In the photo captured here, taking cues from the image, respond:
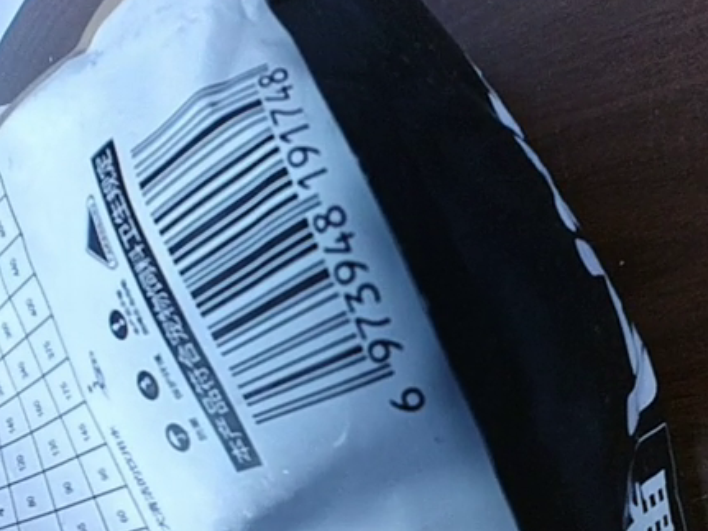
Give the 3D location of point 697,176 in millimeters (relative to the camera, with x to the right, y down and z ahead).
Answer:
(96, -27, 135)

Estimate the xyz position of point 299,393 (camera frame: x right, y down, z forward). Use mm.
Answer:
(-9, 21, 89)

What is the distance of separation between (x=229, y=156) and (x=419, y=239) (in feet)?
0.119

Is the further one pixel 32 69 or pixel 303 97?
pixel 32 69

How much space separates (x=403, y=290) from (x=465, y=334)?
12mm

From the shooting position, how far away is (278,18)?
0.318 ft

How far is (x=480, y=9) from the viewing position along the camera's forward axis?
0.579ft

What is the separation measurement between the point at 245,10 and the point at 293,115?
0.026 metres

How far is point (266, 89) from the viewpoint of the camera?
0.308ft

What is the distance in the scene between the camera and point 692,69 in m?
0.135

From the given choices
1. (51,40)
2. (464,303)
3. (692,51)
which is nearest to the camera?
(464,303)

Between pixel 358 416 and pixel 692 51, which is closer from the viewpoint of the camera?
pixel 358 416

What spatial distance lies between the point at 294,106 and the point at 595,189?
0.102m

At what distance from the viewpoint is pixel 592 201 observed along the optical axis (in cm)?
15.4

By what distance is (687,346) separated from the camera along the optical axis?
13.7 centimetres

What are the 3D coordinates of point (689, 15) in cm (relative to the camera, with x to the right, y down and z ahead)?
(9.7, -7.7, 13.4)

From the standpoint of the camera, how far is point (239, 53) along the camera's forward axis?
0.096 m

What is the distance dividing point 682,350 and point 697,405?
17mm

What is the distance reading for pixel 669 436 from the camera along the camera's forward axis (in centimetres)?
13.6

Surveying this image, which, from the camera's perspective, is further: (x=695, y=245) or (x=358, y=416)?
(x=695, y=245)

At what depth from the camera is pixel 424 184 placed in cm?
8.8

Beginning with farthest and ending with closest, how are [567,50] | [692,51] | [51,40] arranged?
[51,40]
[567,50]
[692,51]
